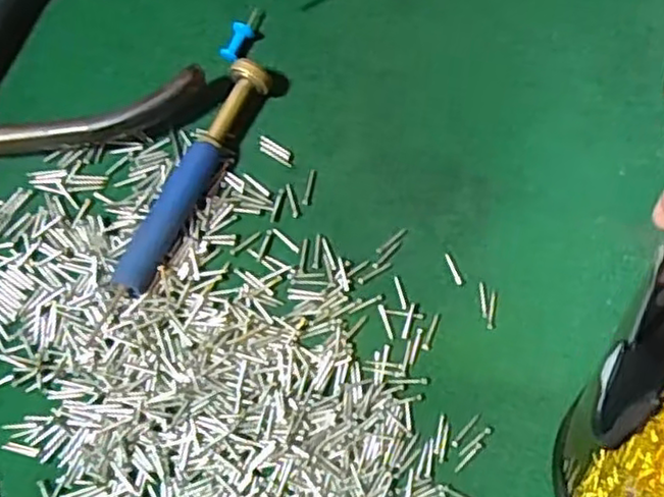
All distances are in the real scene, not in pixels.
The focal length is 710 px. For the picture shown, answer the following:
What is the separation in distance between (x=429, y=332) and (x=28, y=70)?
0.557 feet

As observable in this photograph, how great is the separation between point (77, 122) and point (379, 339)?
0.124 metres

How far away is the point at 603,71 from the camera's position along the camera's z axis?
24.9 centimetres

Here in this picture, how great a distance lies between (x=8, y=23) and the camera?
251 millimetres

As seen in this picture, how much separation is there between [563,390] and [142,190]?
0.504 ft

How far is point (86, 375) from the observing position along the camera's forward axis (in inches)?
8.95

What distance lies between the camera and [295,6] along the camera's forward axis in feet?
0.846

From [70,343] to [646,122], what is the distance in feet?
0.678

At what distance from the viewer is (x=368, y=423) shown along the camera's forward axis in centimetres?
22.3

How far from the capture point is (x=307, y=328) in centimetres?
23.0

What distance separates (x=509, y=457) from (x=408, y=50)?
143mm

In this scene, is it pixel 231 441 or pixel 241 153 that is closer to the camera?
pixel 231 441

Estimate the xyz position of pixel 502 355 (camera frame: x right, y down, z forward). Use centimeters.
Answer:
(5.5, 3.5, 22.9)

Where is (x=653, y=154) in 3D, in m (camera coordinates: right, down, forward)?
(0.109, -0.032, 0.240)

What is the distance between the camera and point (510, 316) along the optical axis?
0.232 m

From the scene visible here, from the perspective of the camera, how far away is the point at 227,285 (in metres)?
0.234

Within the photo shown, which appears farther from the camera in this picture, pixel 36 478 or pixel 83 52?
pixel 83 52

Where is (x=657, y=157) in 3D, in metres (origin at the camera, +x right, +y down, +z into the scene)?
(0.110, -0.031, 0.239)

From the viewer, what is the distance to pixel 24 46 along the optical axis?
25.7 cm

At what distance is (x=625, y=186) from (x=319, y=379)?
121 millimetres

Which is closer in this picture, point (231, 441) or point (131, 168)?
point (231, 441)
